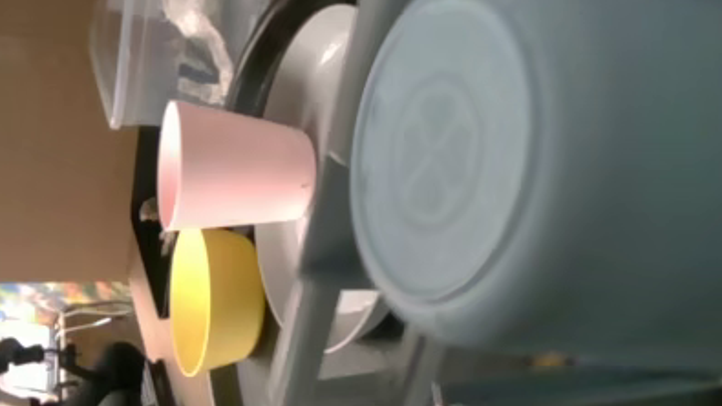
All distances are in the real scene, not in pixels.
(1) Next, the distance between the spot at pixel 532,209 and the spot at pixel 194,110. Roughly is fine. Use a full sentence.
Solution: From the spot at pixel 532,209 to the spot at pixel 194,110 it is 27 cm.
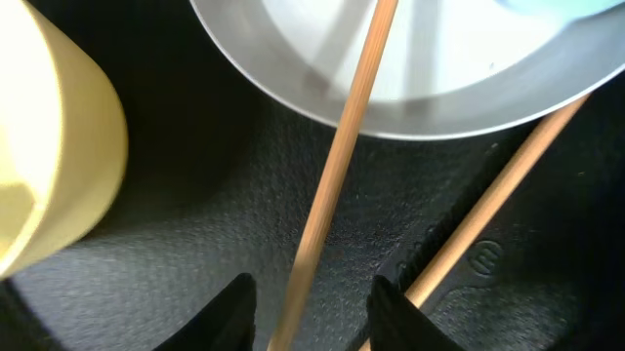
(2) Next, the distance between the spot at pixel 182,111 and the spot at pixel 82,115. Roughly is fine. Use a full sentence.
Solution: From the spot at pixel 182,111 to the spot at pixel 82,115 it is 4 cm.
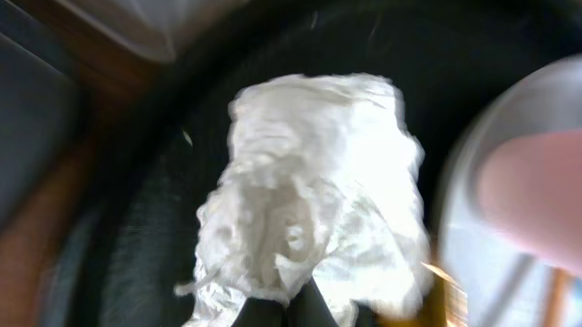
(3) Next, the distance between the spot at pixel 400,36 and the spot at pixel 457,102. Roughly is fine. Use a full sentence.
Solution: From the spot at pixel 400,36 to the spot at pixel 457,102 it is 5 cm.
